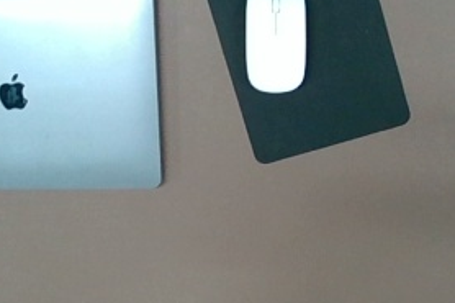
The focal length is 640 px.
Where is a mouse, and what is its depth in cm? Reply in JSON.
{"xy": [277, 22], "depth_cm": 61.9}
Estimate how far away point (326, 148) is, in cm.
65.6
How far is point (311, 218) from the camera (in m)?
0.668
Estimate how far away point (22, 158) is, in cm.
66.5
